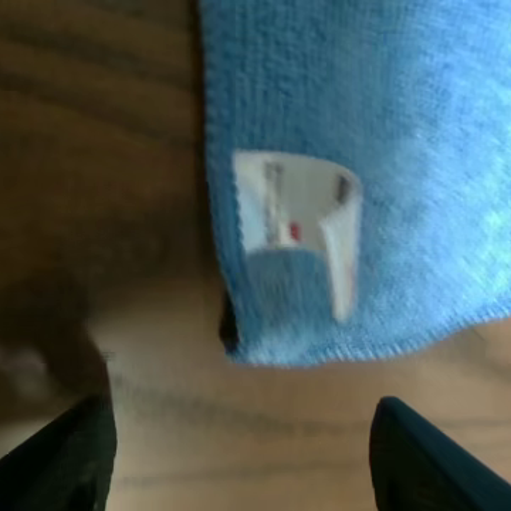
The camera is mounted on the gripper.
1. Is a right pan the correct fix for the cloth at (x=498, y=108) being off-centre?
yes
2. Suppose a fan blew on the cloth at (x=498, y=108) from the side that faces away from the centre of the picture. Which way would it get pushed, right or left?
left
